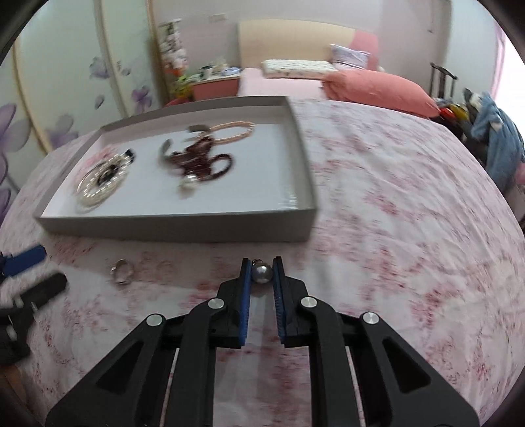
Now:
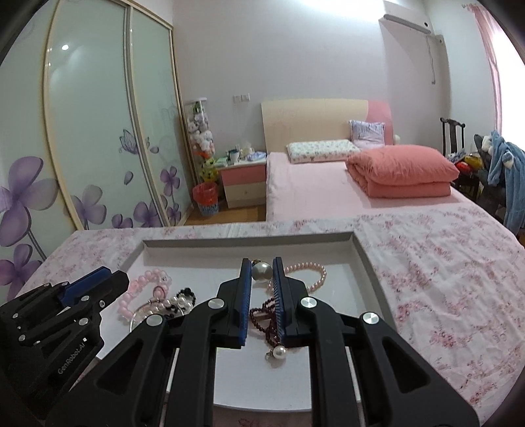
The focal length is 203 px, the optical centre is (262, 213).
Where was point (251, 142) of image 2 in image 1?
[226, 58]
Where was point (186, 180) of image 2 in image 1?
[158, 99]
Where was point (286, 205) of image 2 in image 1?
hidden
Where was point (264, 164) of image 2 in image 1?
[237, 78]
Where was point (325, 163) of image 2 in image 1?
[300, 79]
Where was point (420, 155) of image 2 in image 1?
[399, 84]
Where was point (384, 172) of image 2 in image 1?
[357, 90]
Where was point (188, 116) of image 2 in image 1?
[161, 37]
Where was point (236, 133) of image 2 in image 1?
[211, 50]
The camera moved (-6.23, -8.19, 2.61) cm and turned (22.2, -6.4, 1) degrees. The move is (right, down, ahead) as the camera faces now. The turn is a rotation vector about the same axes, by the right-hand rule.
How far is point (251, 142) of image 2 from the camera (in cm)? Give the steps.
Match in image 1: (226, 58)
Lens distortion: too large to triangulate
Depth by eye ≈ 211.5 cm
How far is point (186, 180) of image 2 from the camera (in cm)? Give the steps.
Match in image 1: (158, 99)
Lens distortion: too large to triangulate
Depth by eye ≈ 209.7 cm
